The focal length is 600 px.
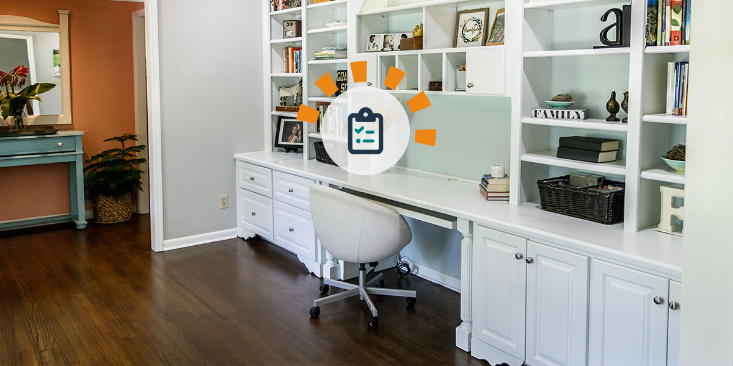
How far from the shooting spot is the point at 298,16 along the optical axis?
5.07m

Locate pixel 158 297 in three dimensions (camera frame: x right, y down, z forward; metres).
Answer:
(-1.29, 0.71, 3.75)

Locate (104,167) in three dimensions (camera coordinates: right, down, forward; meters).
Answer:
(-2.49, -0.15, 5.72)

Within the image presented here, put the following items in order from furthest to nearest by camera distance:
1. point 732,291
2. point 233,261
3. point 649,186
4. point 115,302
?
1. point 233,261
2. point 115,302
3. point 649,186
4. point 732,291

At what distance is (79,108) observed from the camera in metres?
5.75

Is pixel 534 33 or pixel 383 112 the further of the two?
pixel 383 112

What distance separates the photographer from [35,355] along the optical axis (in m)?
2.96

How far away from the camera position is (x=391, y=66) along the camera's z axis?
12.7ft

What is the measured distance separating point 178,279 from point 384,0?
7.61 ft

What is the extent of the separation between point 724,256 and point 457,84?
2500mm

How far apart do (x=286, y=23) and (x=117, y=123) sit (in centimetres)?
220

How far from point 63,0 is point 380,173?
362 centimetres

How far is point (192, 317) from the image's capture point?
343 centimetres

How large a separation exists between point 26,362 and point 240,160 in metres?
2.45

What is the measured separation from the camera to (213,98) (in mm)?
4941

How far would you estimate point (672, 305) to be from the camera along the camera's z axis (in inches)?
83.4

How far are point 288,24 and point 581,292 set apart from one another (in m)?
3.42

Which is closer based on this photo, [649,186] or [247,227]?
[649,186]

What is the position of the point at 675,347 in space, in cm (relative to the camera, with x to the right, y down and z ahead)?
(109, 58, 213)

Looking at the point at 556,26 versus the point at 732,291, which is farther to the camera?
the point at 556,26

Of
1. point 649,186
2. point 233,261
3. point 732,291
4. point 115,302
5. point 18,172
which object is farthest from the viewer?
point 18,172

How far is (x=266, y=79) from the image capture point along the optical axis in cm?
517

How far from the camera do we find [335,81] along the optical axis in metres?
4.67
